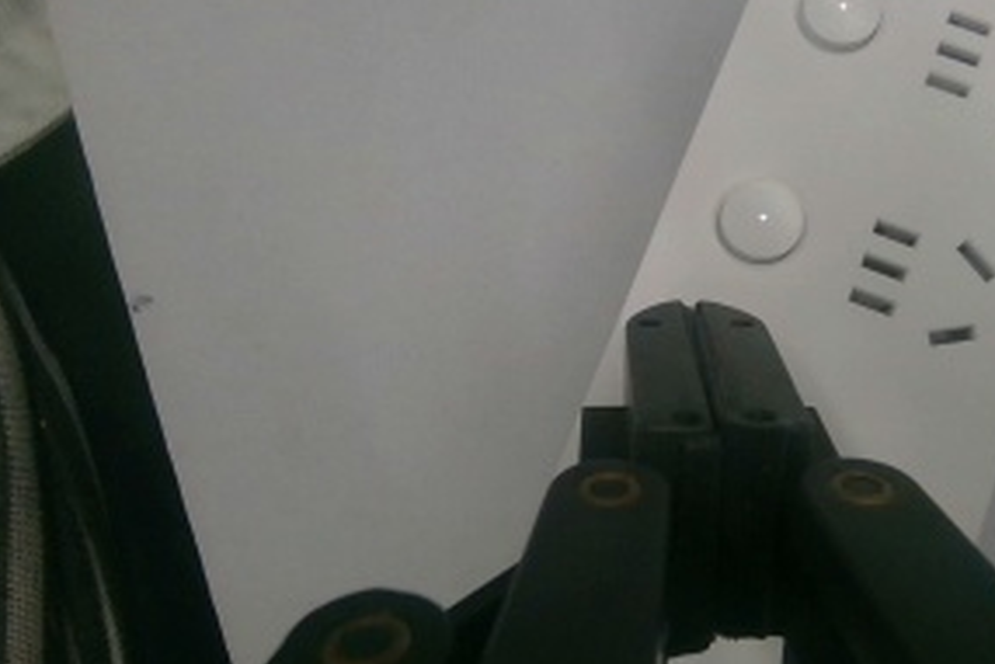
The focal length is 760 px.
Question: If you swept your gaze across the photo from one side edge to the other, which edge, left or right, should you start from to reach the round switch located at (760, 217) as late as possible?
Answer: Left.

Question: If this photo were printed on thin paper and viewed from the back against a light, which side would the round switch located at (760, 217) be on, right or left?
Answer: Left.

